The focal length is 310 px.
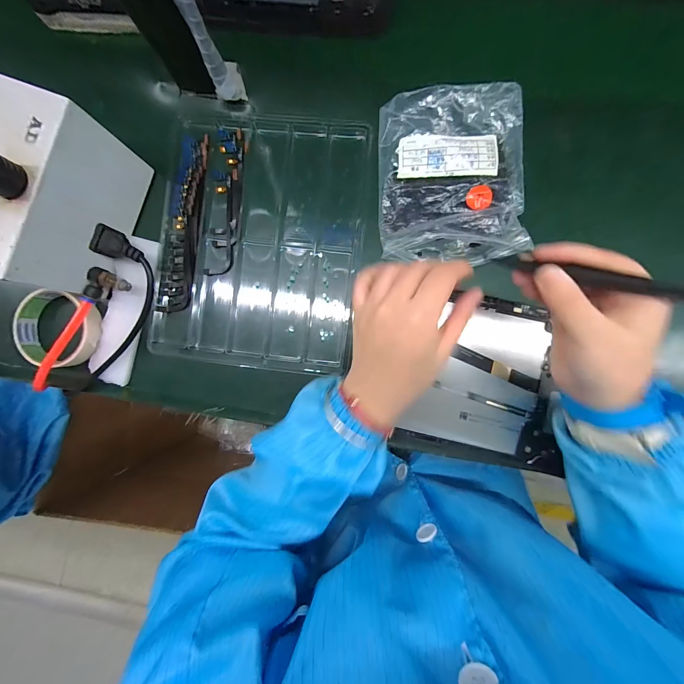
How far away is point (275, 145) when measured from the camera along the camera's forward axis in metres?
0.32

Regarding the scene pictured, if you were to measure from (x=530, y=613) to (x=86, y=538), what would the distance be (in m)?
1.55

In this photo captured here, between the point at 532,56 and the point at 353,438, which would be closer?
the point at 353,438

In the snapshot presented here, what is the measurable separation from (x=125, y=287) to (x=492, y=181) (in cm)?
38.4

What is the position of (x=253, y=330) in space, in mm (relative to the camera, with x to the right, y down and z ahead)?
(-96, -12, 334)

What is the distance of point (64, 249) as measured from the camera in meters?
0.27

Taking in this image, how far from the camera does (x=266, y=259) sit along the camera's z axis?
12.99 inches

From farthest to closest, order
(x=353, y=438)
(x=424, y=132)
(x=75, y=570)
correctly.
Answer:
(x=75, y=570)
(x=424, y=132)
(x=353, y=438)

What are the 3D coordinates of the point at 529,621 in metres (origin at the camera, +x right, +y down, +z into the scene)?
(0.115, 0.172, 0.188)

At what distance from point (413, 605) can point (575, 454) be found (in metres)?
0.16

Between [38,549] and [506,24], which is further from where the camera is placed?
[38,549]

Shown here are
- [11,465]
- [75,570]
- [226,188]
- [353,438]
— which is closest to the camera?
[353,438]

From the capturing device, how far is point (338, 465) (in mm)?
219

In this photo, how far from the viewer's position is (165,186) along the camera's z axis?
0.33m

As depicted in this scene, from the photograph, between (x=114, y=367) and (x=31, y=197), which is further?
(x=114, y=367)

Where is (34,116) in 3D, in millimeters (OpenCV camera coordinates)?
(-234, -172, 234)

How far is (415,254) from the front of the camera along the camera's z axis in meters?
0.32

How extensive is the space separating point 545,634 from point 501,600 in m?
0.03

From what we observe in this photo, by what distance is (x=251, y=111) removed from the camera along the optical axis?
1.081 ft

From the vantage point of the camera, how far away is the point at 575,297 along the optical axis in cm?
18.7

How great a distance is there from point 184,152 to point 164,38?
0.09 meters

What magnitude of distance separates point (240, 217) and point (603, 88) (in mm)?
392

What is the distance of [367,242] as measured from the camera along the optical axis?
12.73 inches
